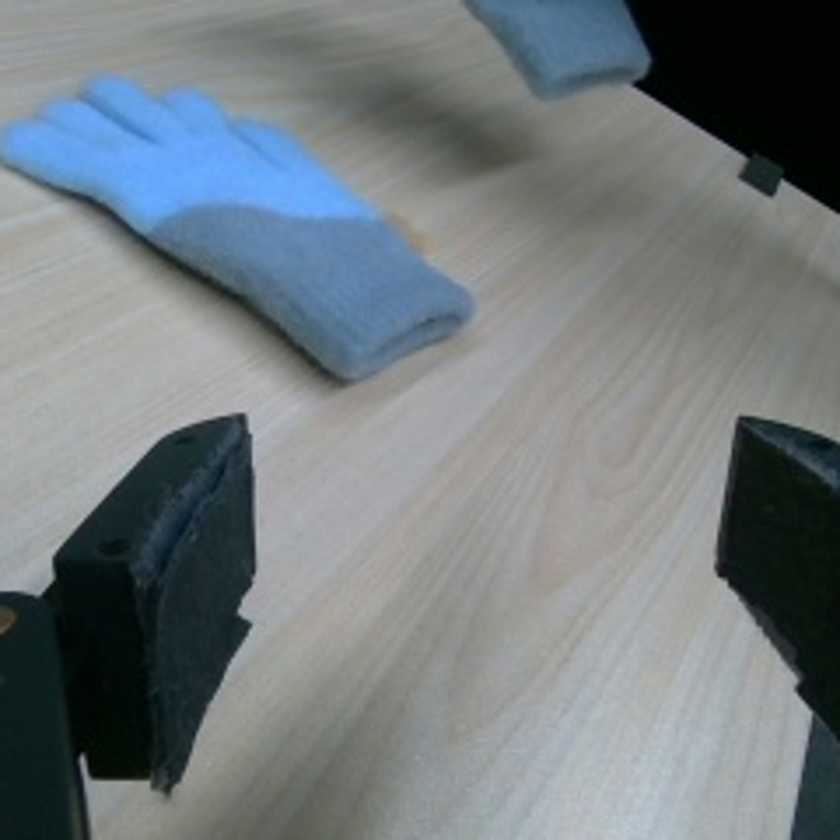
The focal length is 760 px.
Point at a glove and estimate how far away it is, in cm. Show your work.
Location: (215, 183)
Endpoints: (67, 98), (441, 337)
Span in pixels = √((441 - 67)² + (337 - 98)²) = 444 px
True span ≈ 13.4 cm
Depth = focal length × true span / span in pixels = 760 × 13.4 / 444 = 22.9 cm
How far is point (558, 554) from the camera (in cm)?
18.2
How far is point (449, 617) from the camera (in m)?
0.160
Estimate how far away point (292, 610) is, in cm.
14.8
